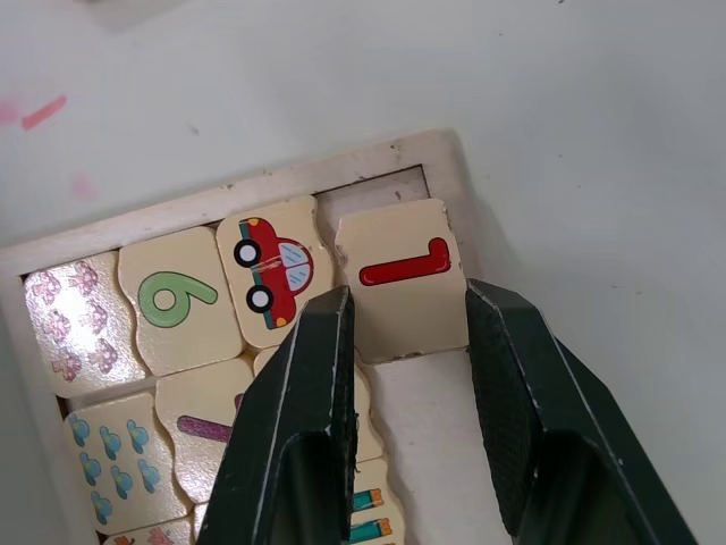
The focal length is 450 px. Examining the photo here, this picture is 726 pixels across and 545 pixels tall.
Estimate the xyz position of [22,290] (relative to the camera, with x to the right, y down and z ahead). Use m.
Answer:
(-0.094, 0.005, 0.121)

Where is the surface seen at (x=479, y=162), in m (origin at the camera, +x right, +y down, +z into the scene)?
(0.030, -0.028, 0.113)

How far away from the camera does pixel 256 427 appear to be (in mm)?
62

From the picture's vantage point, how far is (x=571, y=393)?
0.212 ft

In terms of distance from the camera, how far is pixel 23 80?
4.64 inches

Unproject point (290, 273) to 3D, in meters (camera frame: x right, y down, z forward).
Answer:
(-0.018, 0.001, 0.113)

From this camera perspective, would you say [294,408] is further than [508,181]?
No

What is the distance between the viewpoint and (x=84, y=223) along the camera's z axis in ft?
0.390

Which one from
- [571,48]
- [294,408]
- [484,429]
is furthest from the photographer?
[571,48]

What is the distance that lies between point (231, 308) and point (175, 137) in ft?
0.156

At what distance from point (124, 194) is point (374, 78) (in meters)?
0.073

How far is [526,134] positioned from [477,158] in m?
0.014

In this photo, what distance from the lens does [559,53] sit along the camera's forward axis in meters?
0.111

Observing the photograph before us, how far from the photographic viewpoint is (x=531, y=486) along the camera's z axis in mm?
65

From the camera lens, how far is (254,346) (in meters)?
0.115

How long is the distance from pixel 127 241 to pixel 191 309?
0.025 meters

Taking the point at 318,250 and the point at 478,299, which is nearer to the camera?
the point at 478,299

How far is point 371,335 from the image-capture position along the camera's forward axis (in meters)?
0.100

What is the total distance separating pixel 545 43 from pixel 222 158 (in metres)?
0.088

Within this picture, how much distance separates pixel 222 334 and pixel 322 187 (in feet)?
0.152

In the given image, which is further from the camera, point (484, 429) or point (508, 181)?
point (508, 181)

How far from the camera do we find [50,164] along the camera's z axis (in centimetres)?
11.9

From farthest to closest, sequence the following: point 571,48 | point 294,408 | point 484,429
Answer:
point 571,48 > point 484,429 > point 294,408
